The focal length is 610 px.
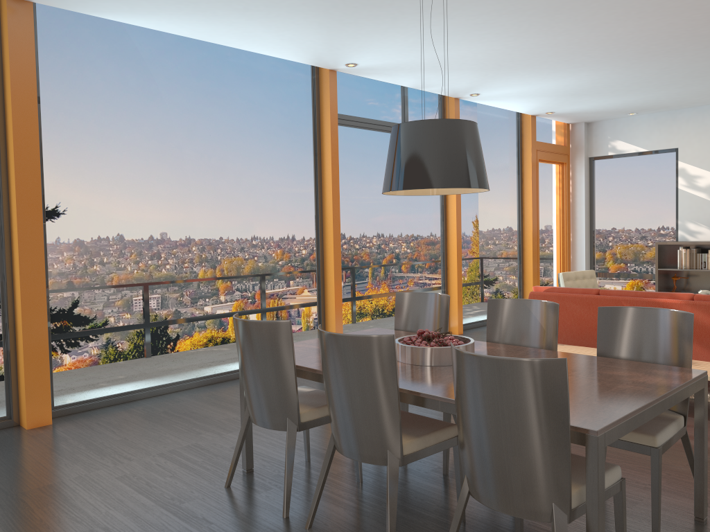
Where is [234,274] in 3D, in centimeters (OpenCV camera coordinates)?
(-117, 14, 600)

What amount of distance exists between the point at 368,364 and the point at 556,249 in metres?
8.41

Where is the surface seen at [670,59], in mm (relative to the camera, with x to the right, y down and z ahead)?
(3322, -2121, 6468)

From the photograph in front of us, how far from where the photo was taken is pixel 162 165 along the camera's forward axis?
5.45 meters

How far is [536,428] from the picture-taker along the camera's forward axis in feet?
6.75

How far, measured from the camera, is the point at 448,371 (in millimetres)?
2987

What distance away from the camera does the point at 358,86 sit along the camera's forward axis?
7.13 metres

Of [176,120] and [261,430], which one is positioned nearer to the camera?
[261,430]

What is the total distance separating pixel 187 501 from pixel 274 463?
65cm

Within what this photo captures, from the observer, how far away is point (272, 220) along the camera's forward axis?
6.31 metres

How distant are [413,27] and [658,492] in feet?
13.3

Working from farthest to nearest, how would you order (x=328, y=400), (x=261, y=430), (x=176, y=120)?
(x=176, y=120), (x=261, y=430), (x=328, y=400)

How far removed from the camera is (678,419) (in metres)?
2.92

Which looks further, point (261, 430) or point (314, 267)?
point (314, 267)

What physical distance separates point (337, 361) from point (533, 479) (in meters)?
0.94

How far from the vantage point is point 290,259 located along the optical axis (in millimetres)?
6481

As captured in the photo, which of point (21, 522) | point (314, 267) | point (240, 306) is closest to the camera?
point (21, 522)

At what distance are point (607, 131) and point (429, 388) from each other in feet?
28.7

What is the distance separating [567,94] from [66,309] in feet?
21.4

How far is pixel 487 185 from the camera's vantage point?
3.14 m

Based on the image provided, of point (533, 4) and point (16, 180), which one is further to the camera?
point (533, 4)

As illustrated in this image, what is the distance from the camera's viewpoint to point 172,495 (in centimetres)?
332

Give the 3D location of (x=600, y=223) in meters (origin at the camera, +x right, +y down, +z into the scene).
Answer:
(4.12, -0.62, 10.30)
